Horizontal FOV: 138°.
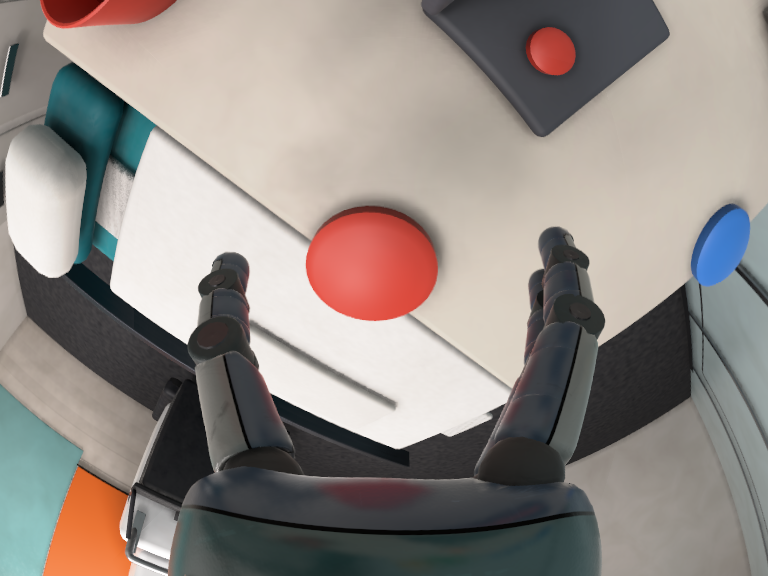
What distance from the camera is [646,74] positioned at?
0.12 m

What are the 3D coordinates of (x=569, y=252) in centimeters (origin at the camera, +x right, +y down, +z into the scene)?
(5.9, -1.1, 9.0)

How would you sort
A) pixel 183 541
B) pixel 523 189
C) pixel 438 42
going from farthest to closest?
pixel 523 189, pixel 438 42, pixel 183 541

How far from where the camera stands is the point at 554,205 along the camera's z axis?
18.6 centimetres

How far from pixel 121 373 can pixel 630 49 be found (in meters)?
3.00

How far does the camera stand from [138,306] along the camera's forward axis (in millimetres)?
710

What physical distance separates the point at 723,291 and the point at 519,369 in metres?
1.23

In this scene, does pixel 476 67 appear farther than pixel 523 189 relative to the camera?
No

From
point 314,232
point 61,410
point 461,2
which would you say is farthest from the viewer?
point 61,410

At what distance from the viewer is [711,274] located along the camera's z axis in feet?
0.63

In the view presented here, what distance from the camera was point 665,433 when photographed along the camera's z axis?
6.638 ft

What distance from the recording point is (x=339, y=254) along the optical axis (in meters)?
0.20

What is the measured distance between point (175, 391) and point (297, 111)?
2255mm

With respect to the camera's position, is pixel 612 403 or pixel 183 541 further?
pixel 612 403

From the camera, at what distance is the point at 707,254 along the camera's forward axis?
180mm

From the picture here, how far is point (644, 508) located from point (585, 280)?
355.5 centimetres

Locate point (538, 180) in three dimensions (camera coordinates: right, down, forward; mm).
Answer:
(97, -68, 177)

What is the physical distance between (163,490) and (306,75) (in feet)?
5.85

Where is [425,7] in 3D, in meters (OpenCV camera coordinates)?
(0.019, -0.128, 0.105)

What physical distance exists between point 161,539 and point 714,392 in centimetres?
354.9

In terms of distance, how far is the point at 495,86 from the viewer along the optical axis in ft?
0.47

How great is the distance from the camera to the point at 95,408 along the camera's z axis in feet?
6.02

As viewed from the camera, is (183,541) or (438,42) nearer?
(183,541)
